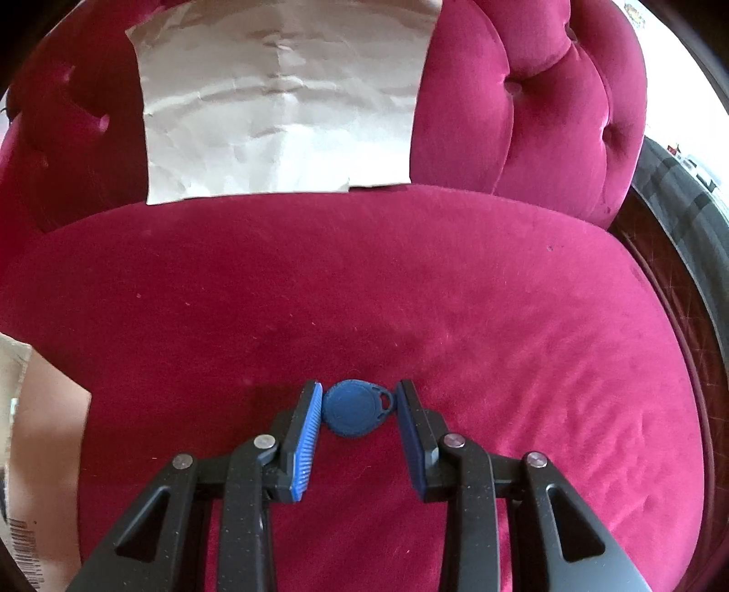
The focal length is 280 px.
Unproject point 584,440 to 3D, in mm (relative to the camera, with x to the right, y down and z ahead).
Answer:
(149, 83, 128)

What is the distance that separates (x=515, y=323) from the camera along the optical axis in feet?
0.574

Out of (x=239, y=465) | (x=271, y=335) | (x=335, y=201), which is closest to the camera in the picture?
(x=239, y=465)

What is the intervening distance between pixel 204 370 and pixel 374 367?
0.100 meters

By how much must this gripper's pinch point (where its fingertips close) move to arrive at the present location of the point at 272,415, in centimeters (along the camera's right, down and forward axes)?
(-4.7, 1.6, 0.6)

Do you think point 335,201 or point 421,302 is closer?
point 421,302

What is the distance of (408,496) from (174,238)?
0.878 ft

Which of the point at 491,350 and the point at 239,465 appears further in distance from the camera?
the point at 491,350

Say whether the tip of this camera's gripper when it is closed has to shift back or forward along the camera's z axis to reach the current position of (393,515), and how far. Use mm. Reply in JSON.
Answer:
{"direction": "back", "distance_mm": 19}

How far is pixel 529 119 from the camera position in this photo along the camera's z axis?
0.751 feet

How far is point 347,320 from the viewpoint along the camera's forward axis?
170 mm

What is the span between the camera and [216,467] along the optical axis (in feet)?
0.217

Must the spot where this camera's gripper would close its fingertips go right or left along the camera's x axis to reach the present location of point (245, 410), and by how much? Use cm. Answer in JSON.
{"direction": "left", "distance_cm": 6.2}

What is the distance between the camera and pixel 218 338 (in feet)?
0.517

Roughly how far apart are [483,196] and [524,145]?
9.8 centimetres

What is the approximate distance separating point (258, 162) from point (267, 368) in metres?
0.220

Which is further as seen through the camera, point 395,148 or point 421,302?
point 395,148

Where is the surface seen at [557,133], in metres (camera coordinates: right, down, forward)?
(0.247, -0.230, 0.230)

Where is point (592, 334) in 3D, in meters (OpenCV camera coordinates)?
(0.193, 0.015, 0.174)

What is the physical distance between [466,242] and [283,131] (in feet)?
0.693

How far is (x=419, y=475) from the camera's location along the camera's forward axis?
0.225 feet

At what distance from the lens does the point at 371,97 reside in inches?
8.56

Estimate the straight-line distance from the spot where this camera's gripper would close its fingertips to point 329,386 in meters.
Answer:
0.024

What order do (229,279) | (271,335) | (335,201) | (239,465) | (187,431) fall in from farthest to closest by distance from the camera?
(335,201)
(229,279)
(271,335)
(187,431)
(239,465)

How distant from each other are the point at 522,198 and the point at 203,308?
37.4cm

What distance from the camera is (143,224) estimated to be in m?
0.225

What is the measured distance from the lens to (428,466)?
0.225 ft
